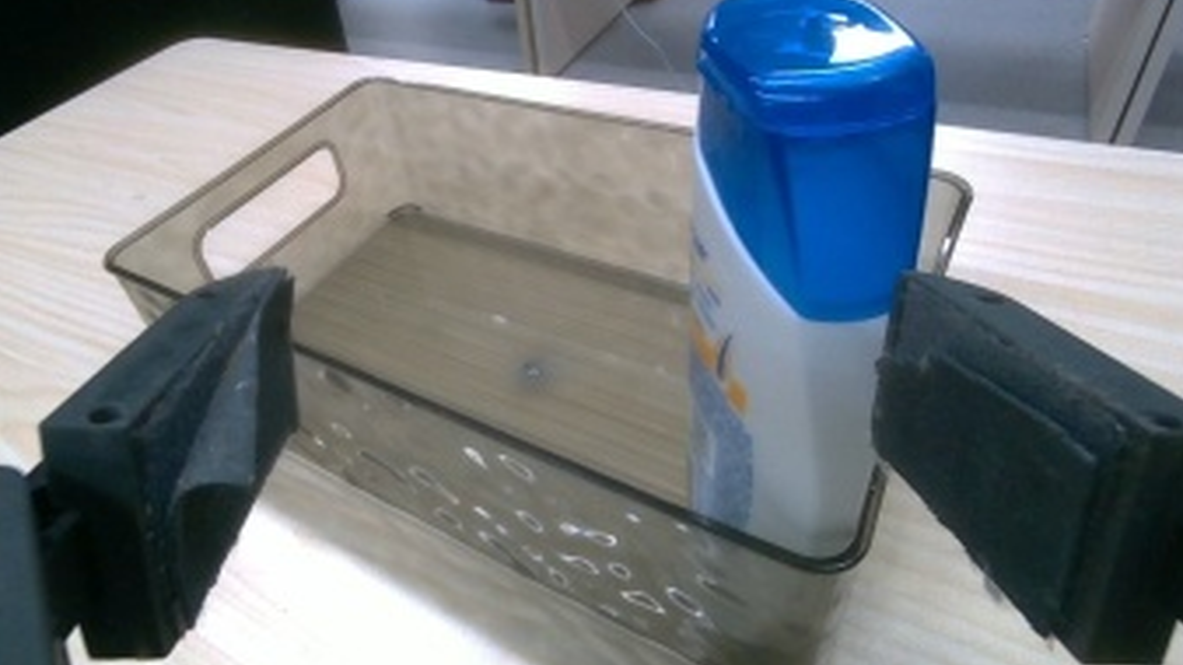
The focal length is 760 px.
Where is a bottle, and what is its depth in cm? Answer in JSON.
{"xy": [817, 124], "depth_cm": 11.4}
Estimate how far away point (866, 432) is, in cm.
13.8
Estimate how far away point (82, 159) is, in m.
0.512
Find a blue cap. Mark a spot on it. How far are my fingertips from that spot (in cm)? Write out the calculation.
Where the fingertips would meet: at (573, 299), depth ≈ 11.2 cm
Blue cap: at (820, 75), depth ≈ 11.5 cm
Ahead = object depth - fingertip depth = 11.5 - 11.2 = 0.3 cm
Right of the fingertips ≈ 3.8 cm
Down from the fingertips ≈ -3.4 cm
Distance = sqrt(ahead^2 + right^2 + down^2) = sqrt(0.3^2 + 3.8^2 + (-3.4)^2) = 5.1 cm
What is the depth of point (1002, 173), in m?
0.370
